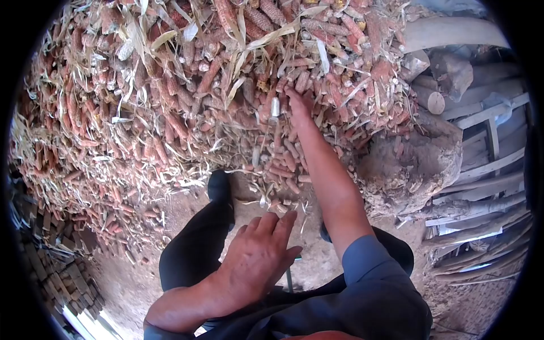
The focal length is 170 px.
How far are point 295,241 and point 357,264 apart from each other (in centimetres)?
60.3

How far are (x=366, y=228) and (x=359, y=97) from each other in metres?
0.404

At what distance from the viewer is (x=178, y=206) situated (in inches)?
28.51

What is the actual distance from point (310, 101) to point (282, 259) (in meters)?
0.427

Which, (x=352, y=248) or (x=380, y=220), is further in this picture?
(x=380, y=220)

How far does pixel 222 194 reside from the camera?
2.275 ft

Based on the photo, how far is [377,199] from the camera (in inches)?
25.74

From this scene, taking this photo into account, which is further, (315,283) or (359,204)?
(315,283)

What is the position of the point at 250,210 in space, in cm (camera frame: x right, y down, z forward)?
(-10.2, 17.6, 75.9)

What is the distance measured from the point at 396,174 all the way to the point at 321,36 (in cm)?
49.2

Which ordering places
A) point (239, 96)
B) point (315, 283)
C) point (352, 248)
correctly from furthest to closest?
point (315, 283) → point (239, 96) → point (352, 248)

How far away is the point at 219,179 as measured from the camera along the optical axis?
2.297 ft

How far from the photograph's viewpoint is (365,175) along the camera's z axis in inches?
25.02

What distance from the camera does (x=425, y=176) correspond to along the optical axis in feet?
1.522

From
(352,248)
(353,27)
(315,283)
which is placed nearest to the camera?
(352,248)

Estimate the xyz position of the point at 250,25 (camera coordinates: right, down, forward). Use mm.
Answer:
(-44, -277, 243)

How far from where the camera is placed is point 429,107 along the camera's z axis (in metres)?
0.485

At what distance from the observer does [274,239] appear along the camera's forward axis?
22.2 centimetres

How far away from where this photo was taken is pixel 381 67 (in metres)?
0.332

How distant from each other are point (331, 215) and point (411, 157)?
1.614 ft

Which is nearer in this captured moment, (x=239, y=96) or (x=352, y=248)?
(x=352, y=248)

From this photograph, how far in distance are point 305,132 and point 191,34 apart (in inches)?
13.95

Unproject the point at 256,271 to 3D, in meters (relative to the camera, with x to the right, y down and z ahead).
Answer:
(-0.021, 0.127, 0.195)
